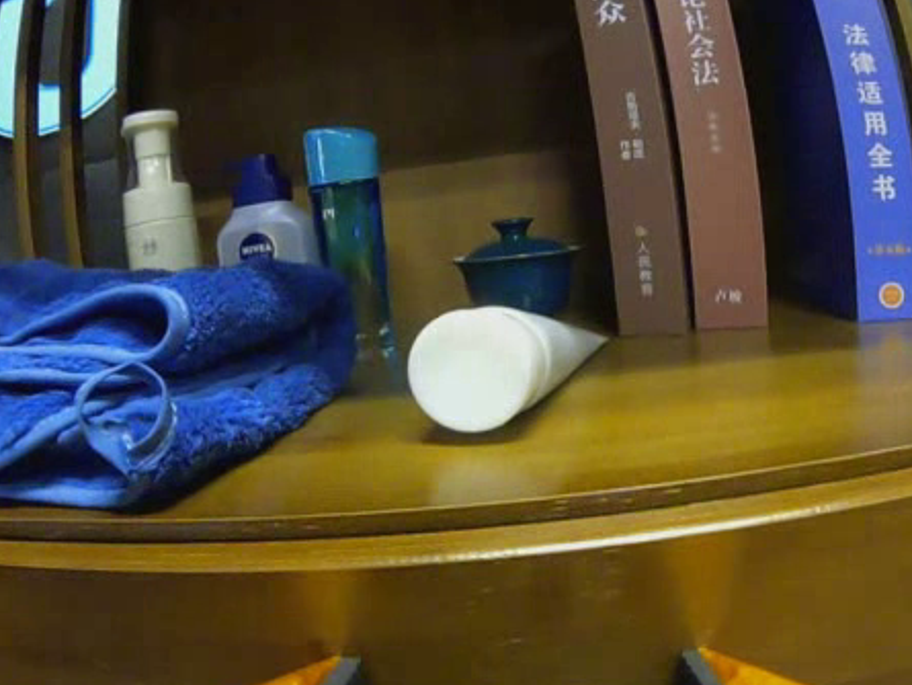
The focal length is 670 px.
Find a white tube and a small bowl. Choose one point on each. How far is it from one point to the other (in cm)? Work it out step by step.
White tube: at (499, 353), depth ≈ 18.3 cm
Small bowl: at (517, 271), depth ≈ 36.6 cm
Difference in the image plane ≈ 6.5 cm
Depth difference = 36.6 − 18.3 = 18.3 cm
Straight-line distance = √(difference in the image plane² + depth difference²) = √(6.5² + 18.3²) = 19.4 cm
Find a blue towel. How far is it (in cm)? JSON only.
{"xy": [89, 384], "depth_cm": 13.7}
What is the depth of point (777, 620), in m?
0.13
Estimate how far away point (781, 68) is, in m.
0.34
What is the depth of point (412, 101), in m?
0.44
